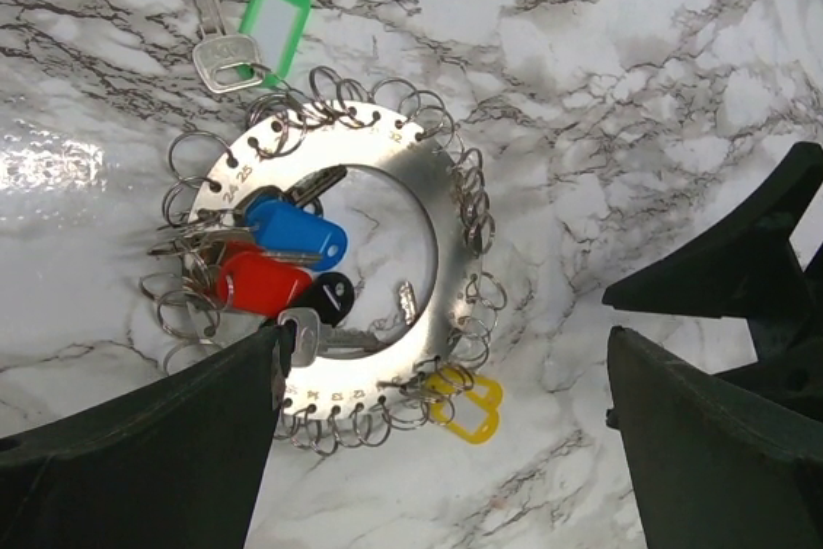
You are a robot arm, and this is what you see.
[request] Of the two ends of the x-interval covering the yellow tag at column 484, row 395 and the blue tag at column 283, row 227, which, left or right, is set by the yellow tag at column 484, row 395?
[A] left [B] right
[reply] [B]
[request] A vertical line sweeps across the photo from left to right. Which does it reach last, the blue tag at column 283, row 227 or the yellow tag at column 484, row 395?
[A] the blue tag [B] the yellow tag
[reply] [B]
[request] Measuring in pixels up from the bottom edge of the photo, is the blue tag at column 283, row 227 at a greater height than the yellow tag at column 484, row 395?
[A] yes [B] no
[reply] [A]
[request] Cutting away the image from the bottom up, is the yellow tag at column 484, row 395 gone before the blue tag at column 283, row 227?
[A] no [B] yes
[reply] [B]
